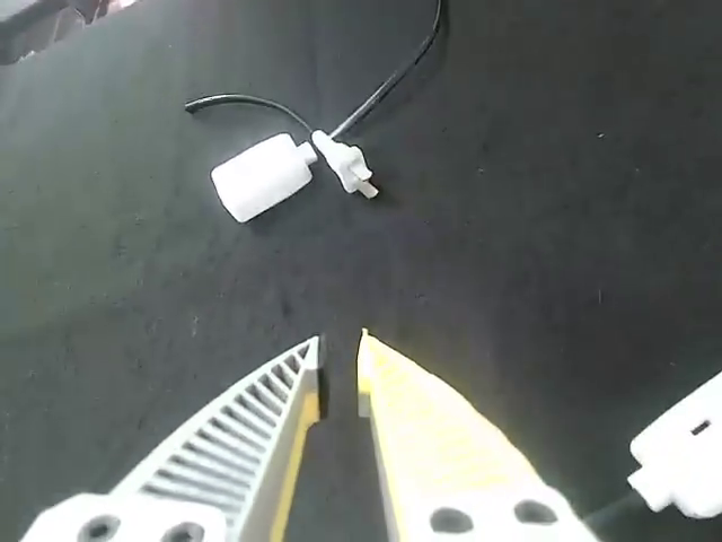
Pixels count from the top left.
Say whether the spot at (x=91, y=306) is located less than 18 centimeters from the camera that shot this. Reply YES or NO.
NO.
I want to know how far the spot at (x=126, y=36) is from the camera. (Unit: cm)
Its depth is about 47.1 centimeters.
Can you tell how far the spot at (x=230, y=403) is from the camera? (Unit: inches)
4.1 inches or so.
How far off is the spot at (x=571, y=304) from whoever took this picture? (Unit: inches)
I'd estimate 8.5 inches.
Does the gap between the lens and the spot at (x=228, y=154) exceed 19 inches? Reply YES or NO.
NO.
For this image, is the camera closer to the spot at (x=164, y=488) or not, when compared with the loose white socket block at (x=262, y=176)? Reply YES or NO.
YES.
